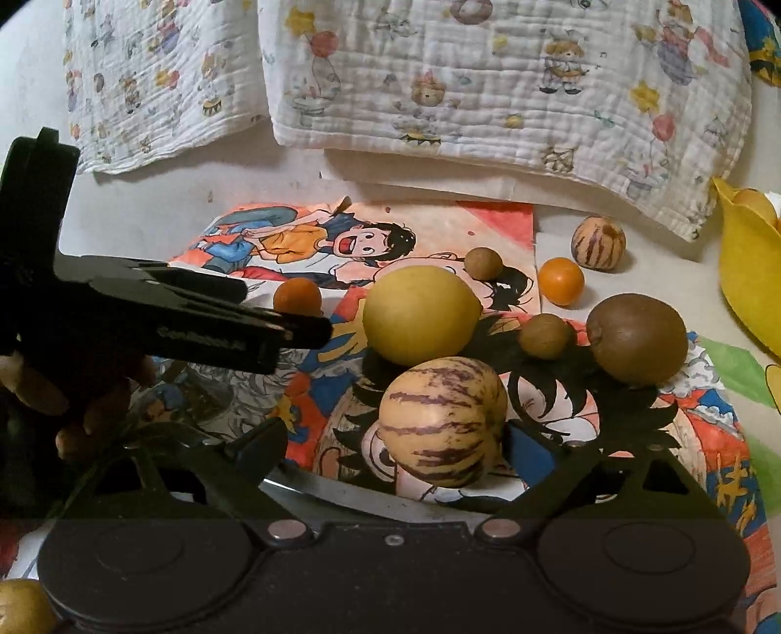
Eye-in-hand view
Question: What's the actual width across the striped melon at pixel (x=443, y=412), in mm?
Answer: 48 millimeters or so.

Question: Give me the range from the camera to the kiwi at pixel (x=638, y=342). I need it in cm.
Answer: Roughly 15.9 centimeters from the viewpoint.

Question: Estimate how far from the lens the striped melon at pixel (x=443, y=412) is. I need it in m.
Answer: That's 0.125 meters.

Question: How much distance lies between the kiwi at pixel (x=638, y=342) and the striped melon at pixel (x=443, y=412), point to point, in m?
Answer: approx 0.117 meters

